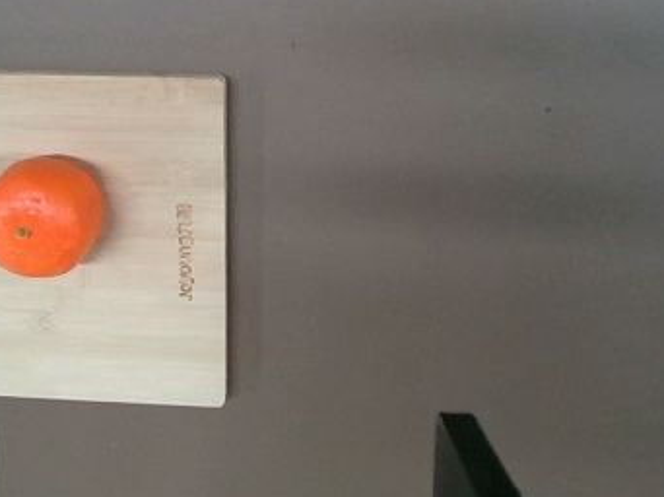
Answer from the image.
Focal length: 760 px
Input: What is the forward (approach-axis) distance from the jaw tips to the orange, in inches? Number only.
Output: 11.2
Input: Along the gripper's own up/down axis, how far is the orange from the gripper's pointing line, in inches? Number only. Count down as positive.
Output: -0.4
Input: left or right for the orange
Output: left
